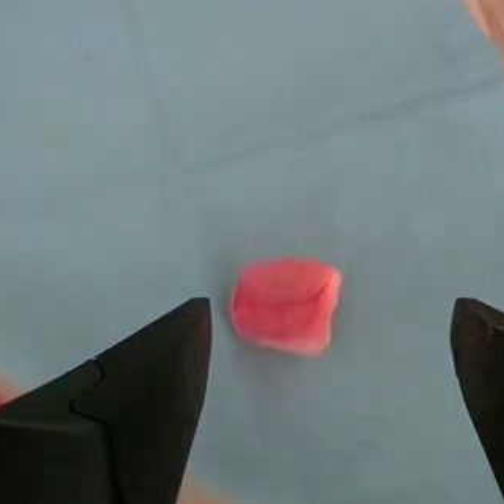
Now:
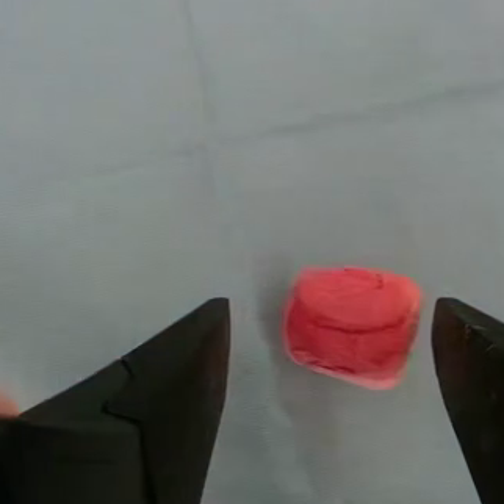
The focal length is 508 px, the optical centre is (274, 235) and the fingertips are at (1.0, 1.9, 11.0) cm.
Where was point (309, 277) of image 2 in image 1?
[250, 269]
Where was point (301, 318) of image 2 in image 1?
[244, 300]
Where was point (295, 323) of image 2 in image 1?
[239, 305]
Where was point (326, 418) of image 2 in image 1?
[270, 379]
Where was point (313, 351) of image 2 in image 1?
[251, 320]
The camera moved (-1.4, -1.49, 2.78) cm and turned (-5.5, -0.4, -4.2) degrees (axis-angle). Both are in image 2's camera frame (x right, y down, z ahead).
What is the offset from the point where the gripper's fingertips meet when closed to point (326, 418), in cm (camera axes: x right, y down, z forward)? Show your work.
Same point in image 1: (270, 379)
Lens distortion: small
Without the rotation = (270, 379) rotated by (5.5, 0.4, 4.2) degrees = (265, 327)
Parallax in y = 327 − 418 = -91 px
Pixels from centre = 327 − 235 = 92 px
Depth = (focal length × move down − pixels from centre × move ahead) / parallax = (508 × (-1.49) − 92 × 2.78) / (-91) = (-756.92 − 255.76) / (-91) = -1012.68 / (-91) = 11.1 cm
Right of the camera = (x − centre x) × depth / focal length = (326 − 274) × 11.1 / 508 = 1.1 cm
Down from the camera = (y − centre y) × depth / focal length = (418 − 235) × 11.1 / 508 = 4.0 cm
Offset = (right, down, depth) − fingertips = (1.1, 4.0, 11.1) − (1.0, 1.9, 11.0) = (0.1, 2.1, 0.1) cm
Between the fingers? no
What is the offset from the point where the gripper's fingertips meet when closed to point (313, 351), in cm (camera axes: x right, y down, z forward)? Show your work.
Same point in image 1: (251, 320)
Lens distortion: small
Without the rotation = (251, 320) rotated by (5.5, 0.4, 4.2) degrees = (250, 269)
Parallax in y = 269 − 351 = -82 px
Pixels from centre = 269 − 235 = 34 px
Depth = (focal length × move down − pixels from centre × move ahead) / parallax = (508 × (-1.49) − 34 × 2.78) / (-82) = (-756.92 − 94.52) / (-82) = -851.44 / (-82) = 10.4 cm
Right of the camera = (x − centre x) × depth / focal length = (313 − 274) × 10.4 / 508 = 0.8 cm
Down from the camera = (y − centre y) × depth / focal length = (351 − 235) × 10.4 / 508 = 2.4 cm
Offset = (right, down, depth) − fingertips = (0.8, 2.4, 10.4) − (1.0, 1.9, 11.0) = (-0.2, 0.5, -0.6) cm
Between the fingers? yes
